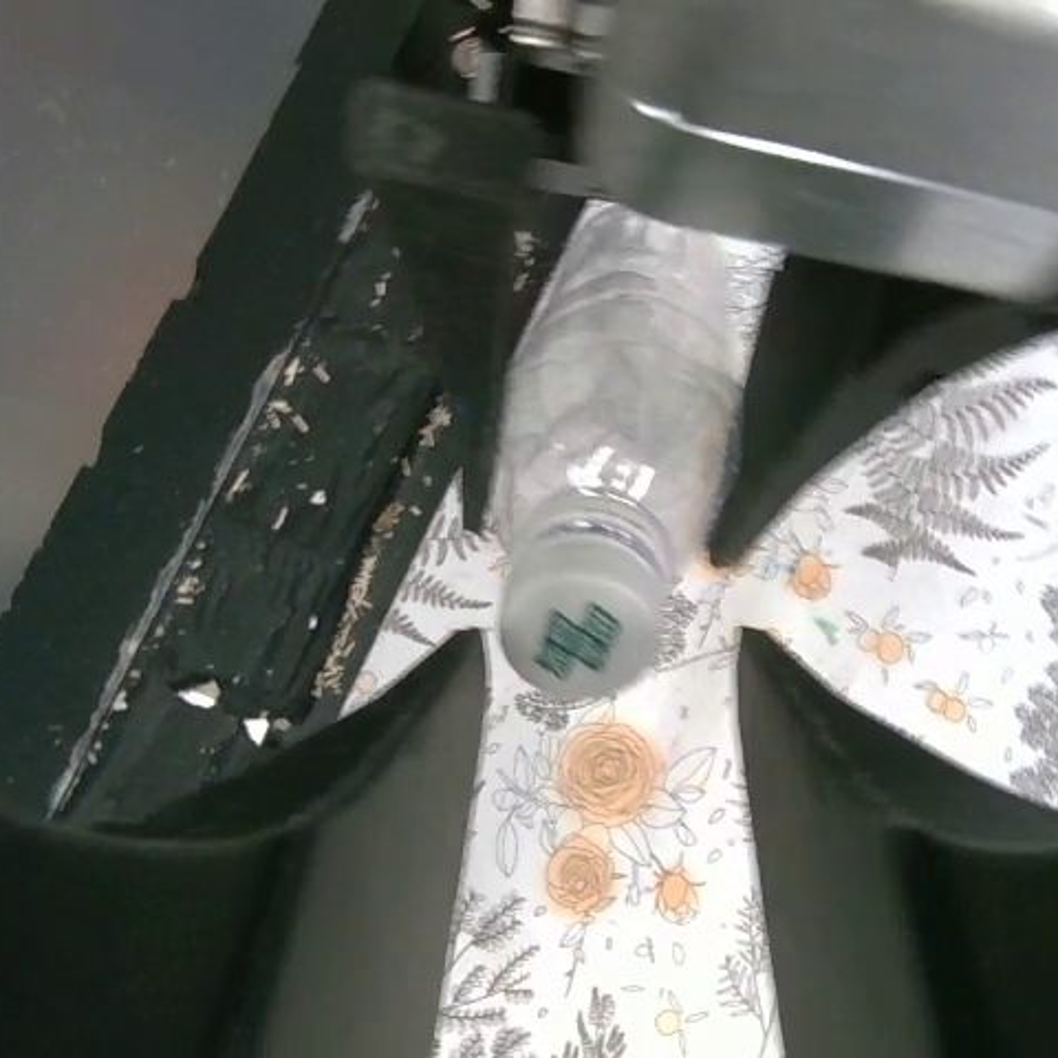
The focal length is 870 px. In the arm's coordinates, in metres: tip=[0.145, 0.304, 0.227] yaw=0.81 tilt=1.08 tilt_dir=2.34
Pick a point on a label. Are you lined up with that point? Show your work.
Label: at (571, 644)
Spot straight below the gripper: (610, 652)
Offset right in the picture ≈ -0.007 m
Offset up in the picture ≈ 0.002 m
Picture right, in the arm's axes = (cos(yaw), sin(yaw)) = (cos(0.81), sin(0.81)) = (0.689, 0.724)
Picture up, in the arm's axes = (-sin(yaw), cos(yaw)) = (-0.724, 0.689)
Move = offset right · picture right + offset up · picture up = -0.007 · (0.689, 0.724) + 0.002 · (-0.724, 0.689) = (-0.006, -0.004) m
New position = tip + move = (0.145, 0.304) + (-0.006, -0.004) = (0.139, 0.300) m
Distance to move = √((-0.006)² + (-0.004)²) = 0.007 m
Lined up (within 0.02 m)? 0.007 < 0.02, so yes
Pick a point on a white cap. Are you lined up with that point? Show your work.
White cap: at (583, 596)
Spot straight below the gripper: (610, 652)
Offset right in the picture ≈ -0.005 m
Offset up in the picture ≈ 0.009 m
Picture right, in the arm's axes = (cos(yaw), sin(yaw)) = (cos(0.81), sin(0.81)) = (0.689, 0.724)
Picture up, in the arm's axes = (-sin(yaw), cos(yaw)) = (-0.724, 0.689)
Move = offset right · picture right + offset up · picture up = -0.005 · (0.689, 0.724) + 0.009 · (-0.724, 0.689) = (-0.010, 0.003) m
New position = tip + move = (0.145, 0.304) + (-0.010, 0.003) = (0.135, 0.307) m
Distance to move = √((-0.010)² + 0.003²) = 0.010 m
Lined up (within 0.02 m)? 0.010 < 0.02, so yes
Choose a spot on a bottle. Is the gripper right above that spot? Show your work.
Bottle: at (627, 369)
Spot straight below the gripper: (610, 652)
Offset right in the picture ≈ 0.004 m
Offset up in the picture ≈ 0.064 m
Picture right, in the arm's axes = (cos(yaw), sin(yaw)) = (cos(0.81), sin(0.81)) = (0.689, 0.724)
Picture up, in the arm's axes = (-sin(yaw), cos(yaw)) = (-0.724, 0.689)
Move = offset right · picture right + offset up · picture up = 0.004 · (0.689, 0.724) + 0.064 · (-0.724, 0.689) = (-0.044, 0.047) m
New position = tip + move = (0.145, 0.304) + (-0.044, 0.047) = (0.101, 0.351) m
Distance to move = √((-0.044)² + 0.047²) = 0.064 m
Lined up (within 0.02 m)? 0.064 ≥ 0.02, so no
